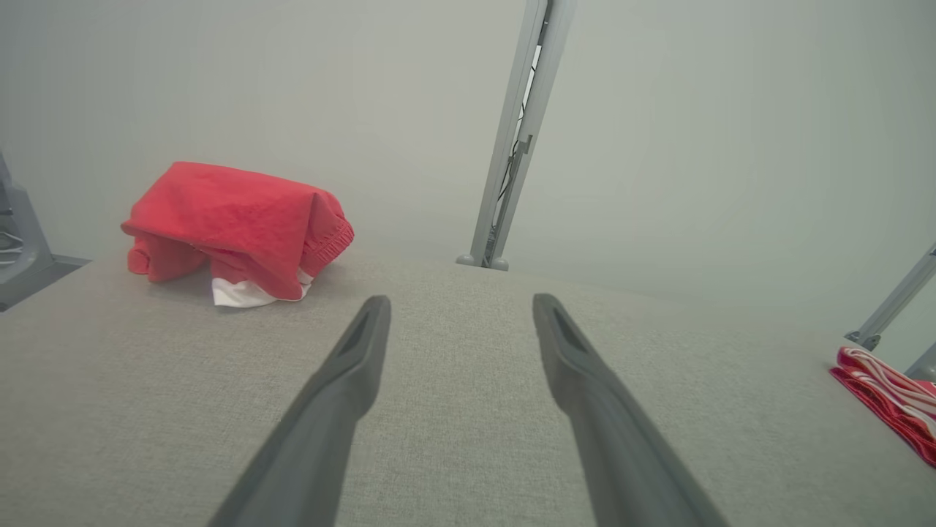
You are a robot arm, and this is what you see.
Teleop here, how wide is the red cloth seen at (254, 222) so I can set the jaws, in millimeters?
96 mm
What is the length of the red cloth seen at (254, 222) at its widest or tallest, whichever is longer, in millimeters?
172 mm
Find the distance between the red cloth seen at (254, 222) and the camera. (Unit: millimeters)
281 mm
